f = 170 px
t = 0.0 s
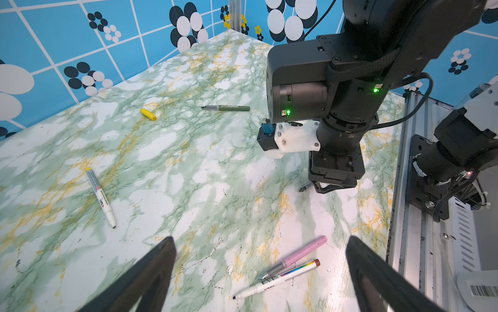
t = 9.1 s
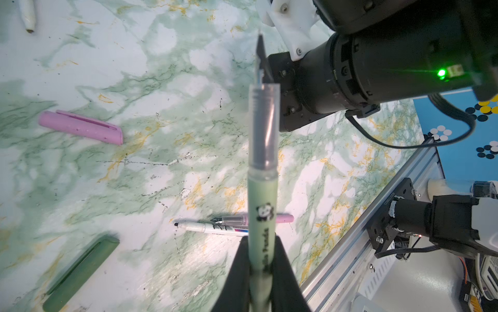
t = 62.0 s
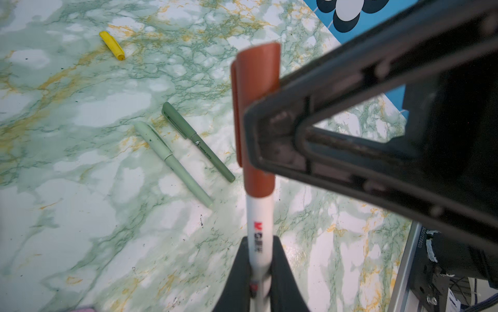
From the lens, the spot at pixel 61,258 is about 16cm away.
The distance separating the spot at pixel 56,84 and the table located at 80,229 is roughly 17cm.
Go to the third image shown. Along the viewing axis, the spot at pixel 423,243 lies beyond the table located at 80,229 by 15cm.
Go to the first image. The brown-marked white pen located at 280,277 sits 25cm from the camera.
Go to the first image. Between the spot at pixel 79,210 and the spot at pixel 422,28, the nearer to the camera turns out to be the spot at pixel 422,28.
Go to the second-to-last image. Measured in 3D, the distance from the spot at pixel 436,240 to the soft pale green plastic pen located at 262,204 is 42cm.
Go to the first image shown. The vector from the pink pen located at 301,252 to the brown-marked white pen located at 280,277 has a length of 5cm.
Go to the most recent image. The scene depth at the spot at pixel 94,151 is 20cm.
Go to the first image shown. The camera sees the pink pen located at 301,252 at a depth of 27cm.
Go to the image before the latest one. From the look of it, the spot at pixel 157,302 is 18cm from the camera.
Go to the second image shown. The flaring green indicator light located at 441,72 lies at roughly 8cm from the camera.
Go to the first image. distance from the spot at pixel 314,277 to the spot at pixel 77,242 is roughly 35cm
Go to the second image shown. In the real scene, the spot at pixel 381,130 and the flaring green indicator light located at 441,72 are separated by 37cm, point to point.
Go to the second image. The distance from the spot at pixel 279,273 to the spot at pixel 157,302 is 19cm.
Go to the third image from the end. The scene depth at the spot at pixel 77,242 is 26cm.
